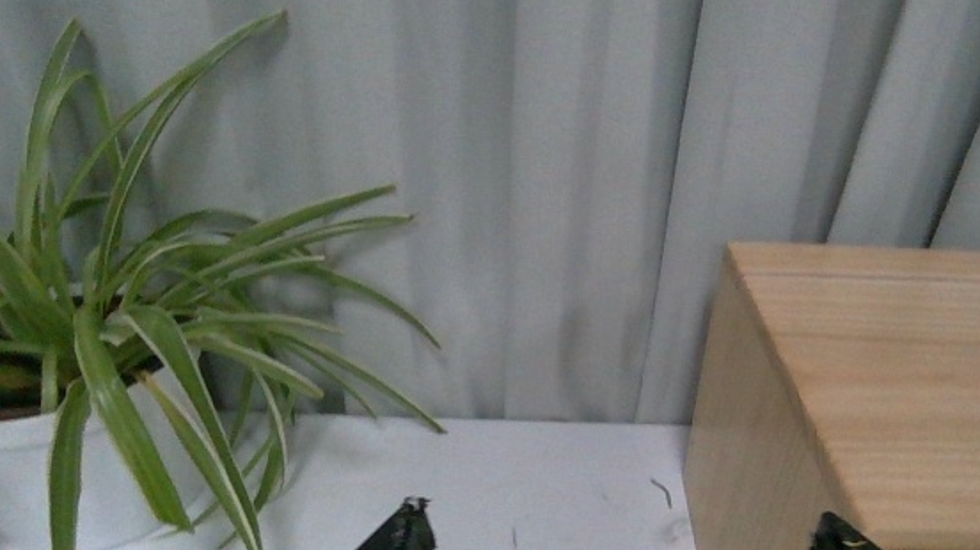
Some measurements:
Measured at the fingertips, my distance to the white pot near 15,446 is 45cm.
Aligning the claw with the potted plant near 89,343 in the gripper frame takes 27cm to the left and 12cm down.
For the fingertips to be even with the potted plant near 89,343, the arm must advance 27cm.
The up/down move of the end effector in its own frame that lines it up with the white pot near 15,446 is 18cm down.
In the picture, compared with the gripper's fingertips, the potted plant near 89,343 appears higher.
